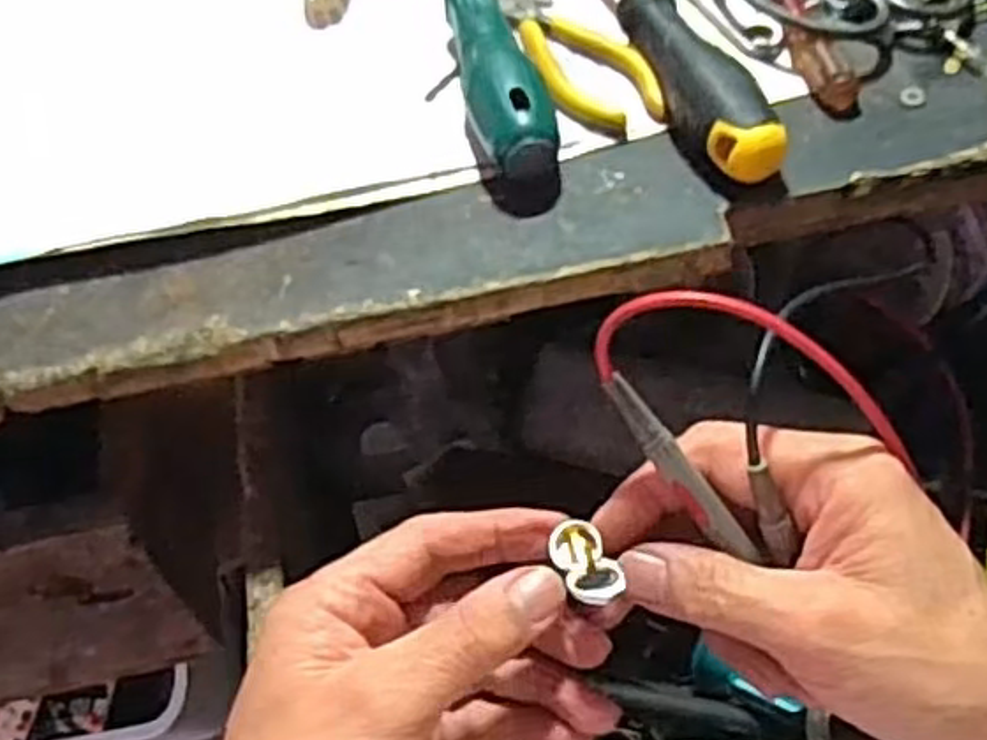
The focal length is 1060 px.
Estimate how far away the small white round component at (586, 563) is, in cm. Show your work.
Edges: (558, 523), (610, 605)
Actual size ≈ 2.9 cm
Apparent size = √((610 - 558)² + (605 - 523)²) = 97 px
Distance = focal length × actual size / apparent size = 1060 × 2.9 / 97 = 31.7 cm
